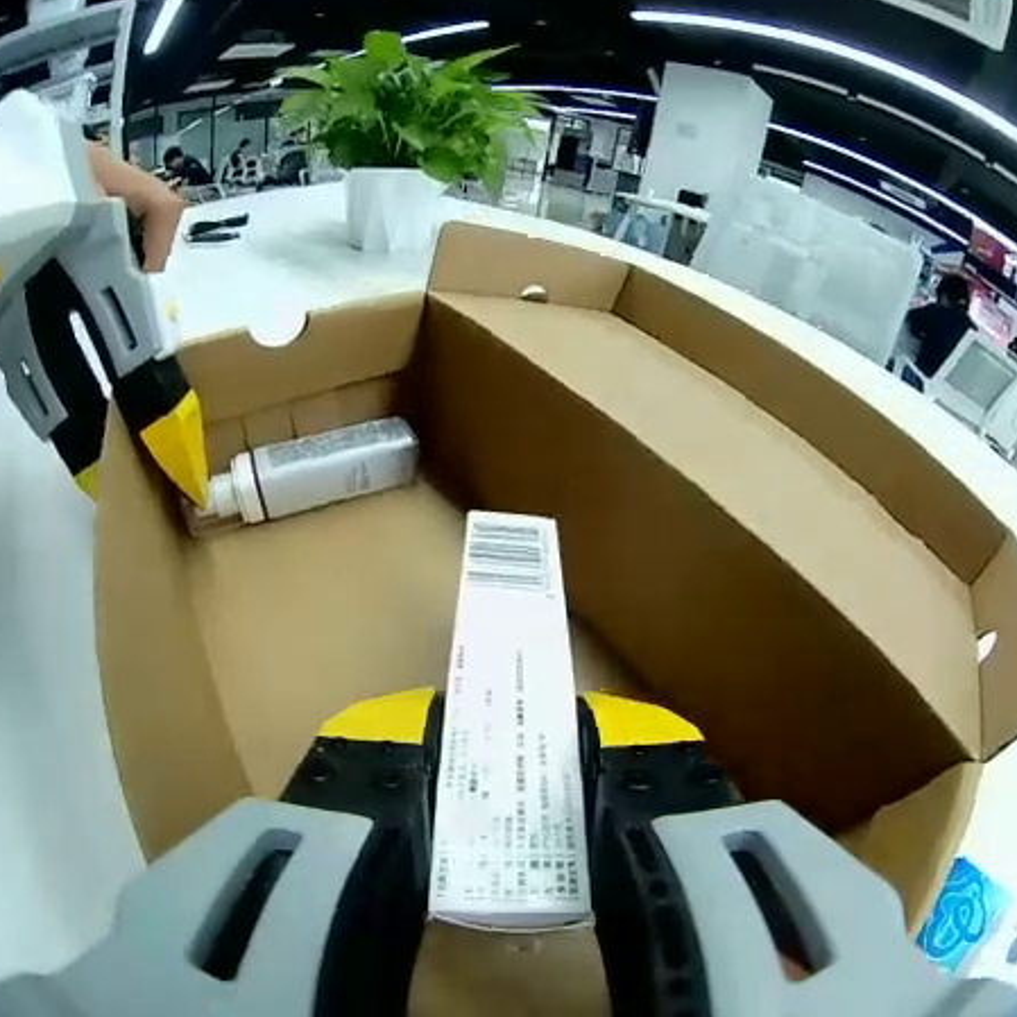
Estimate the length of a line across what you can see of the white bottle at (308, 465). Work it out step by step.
Physical span ≈ 3.5 cm
Opposite edges: (302, 438), (318, 509)
Span in the image = √((318 - 302)² + (509 - 438)²) = 73 px
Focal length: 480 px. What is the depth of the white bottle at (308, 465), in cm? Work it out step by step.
Distance from the camera = focal length · physical span / span in the image = 480 · 3.5 / 73 = 23.0 cm
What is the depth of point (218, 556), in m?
0.19
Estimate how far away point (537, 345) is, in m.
0.20
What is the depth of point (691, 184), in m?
3.79
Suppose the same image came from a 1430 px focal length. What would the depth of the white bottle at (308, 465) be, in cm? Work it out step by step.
Distance from the camera = focal length · physical span / span in the image = 1430 · 3.5 / 73 = 68.6 cm
